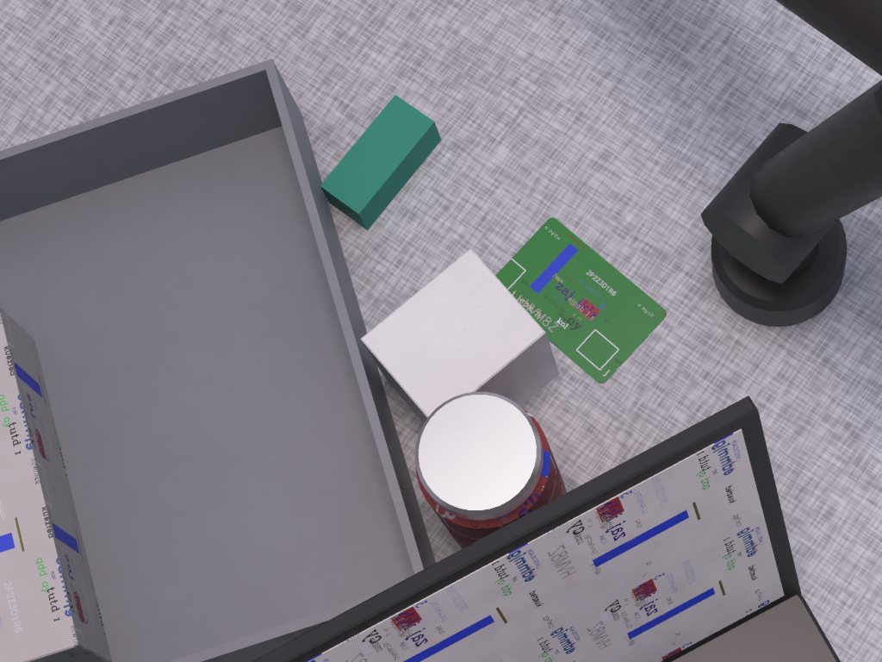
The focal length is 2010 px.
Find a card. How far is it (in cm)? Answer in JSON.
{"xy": [580, 300], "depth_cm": 109.2}
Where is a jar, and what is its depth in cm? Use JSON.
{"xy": [484, 465], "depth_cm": 94.8}
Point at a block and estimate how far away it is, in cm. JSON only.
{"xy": [381, 162], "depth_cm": 110.5}
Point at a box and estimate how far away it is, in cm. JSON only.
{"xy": [462, 341], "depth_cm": 101.3}
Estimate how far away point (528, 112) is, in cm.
112.9
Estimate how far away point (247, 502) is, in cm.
108.4
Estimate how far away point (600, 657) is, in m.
0.971
